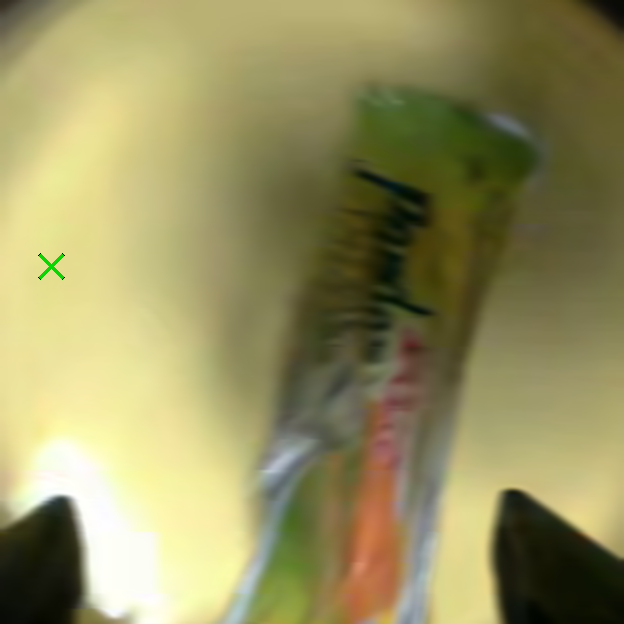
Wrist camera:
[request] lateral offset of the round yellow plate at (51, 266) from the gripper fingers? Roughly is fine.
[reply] left: 5 cm
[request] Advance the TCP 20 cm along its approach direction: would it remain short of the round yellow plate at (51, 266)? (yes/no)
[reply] no
